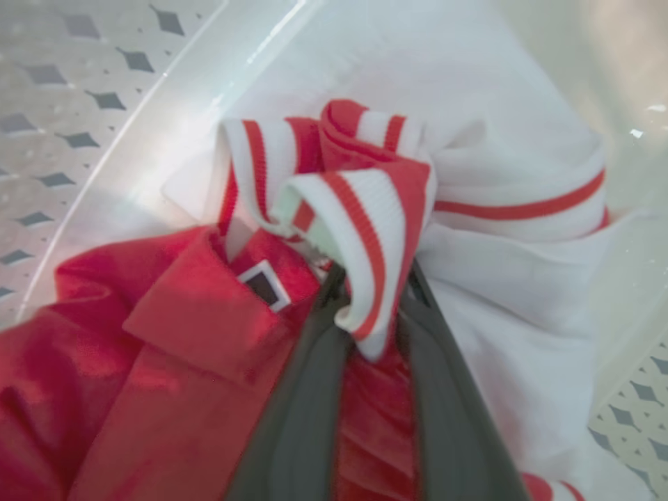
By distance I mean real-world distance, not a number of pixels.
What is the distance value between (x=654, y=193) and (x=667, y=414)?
9.0 cm

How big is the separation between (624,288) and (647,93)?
8.2cm

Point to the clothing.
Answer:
(367, 215)

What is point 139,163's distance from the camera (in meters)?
0.117

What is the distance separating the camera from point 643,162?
12.5cm

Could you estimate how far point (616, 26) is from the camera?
108 mm

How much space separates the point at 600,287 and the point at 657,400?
49 mm

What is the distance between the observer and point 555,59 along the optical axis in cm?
11.5

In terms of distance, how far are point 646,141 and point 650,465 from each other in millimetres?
127

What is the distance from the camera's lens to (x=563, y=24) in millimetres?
111

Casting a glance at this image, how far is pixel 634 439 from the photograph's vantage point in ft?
0.405

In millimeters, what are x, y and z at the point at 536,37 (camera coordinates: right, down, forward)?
(73, -78, 114)

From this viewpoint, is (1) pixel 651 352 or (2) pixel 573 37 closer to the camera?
(2) pixel 573 37

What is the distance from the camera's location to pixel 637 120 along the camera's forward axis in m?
0.119

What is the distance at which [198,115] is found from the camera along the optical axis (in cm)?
11.9

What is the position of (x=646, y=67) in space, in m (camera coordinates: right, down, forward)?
(0.117, -0.069, 0.112)
